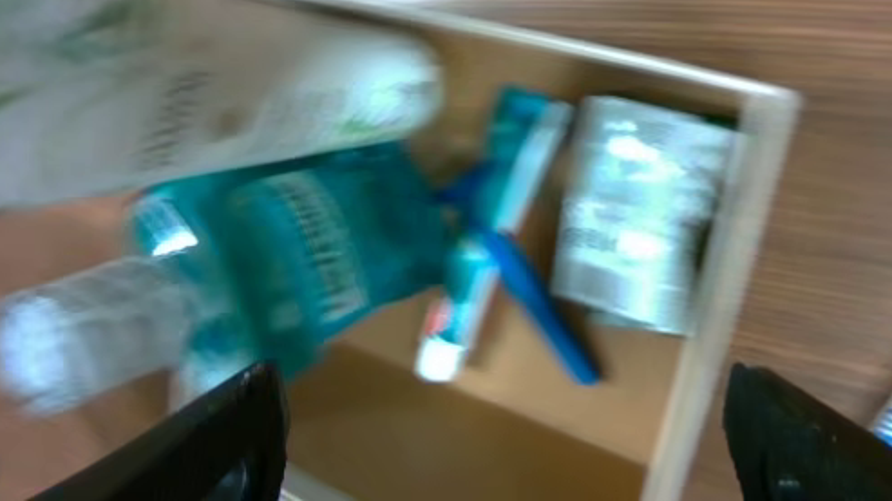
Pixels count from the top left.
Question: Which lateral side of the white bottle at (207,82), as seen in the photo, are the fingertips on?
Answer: Right.

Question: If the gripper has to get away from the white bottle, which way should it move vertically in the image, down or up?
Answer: Down.

